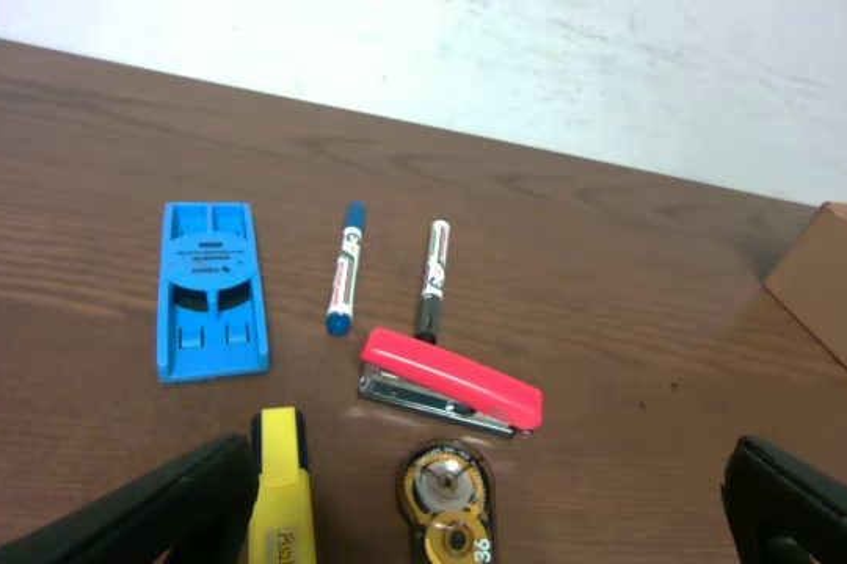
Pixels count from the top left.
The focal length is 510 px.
Does aligning the hand with the yellow highlighter involve moving right?
Answer: No
Along the approach axis, how far is the blue case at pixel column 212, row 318 ahead of the jaws? Tell me briefly.
Answer: 17 centimetres along the approach axis.
Looking at the image, how far left or right of the fingertips is the blue case? Tell me briefly.
Answer: Maybe 15 centimetres to the left.
Vertically, in the gripper's view, how far is the yellow highlighter from the jaws' center line? Answer in a sentence.
Answer: Jog 11 centimetres down.
